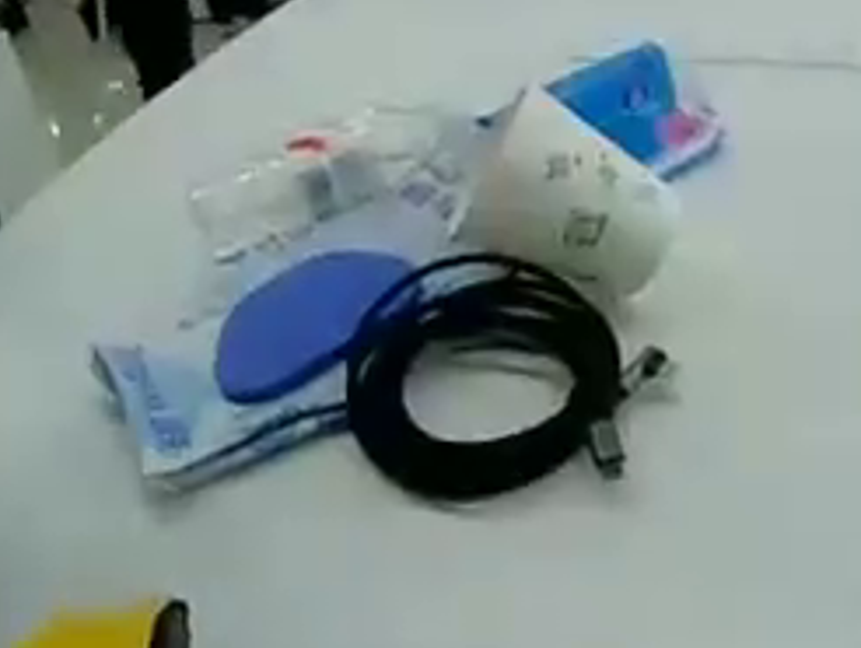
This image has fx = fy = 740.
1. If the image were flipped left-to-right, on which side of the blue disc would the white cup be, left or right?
left
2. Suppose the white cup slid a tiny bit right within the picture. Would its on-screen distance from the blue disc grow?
yes
